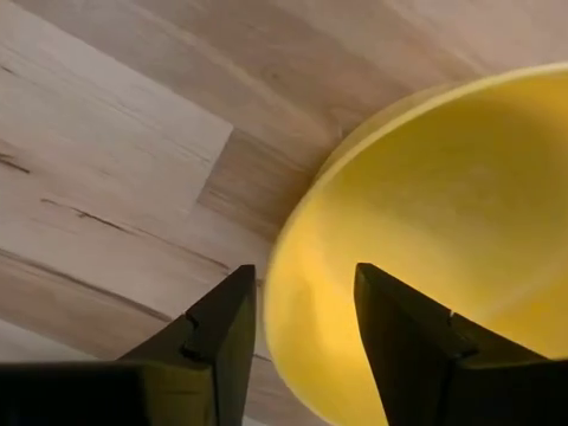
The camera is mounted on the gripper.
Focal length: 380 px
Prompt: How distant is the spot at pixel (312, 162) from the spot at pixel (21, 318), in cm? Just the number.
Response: 15.5

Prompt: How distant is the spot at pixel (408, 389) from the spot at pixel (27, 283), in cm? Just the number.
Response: 16.2

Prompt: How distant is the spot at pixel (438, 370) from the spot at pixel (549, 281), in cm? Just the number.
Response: 11.2

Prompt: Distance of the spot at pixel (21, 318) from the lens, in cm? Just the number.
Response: 17.3

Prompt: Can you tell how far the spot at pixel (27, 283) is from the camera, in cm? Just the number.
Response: 16.2

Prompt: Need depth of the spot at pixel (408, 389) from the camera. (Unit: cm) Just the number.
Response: 7.3

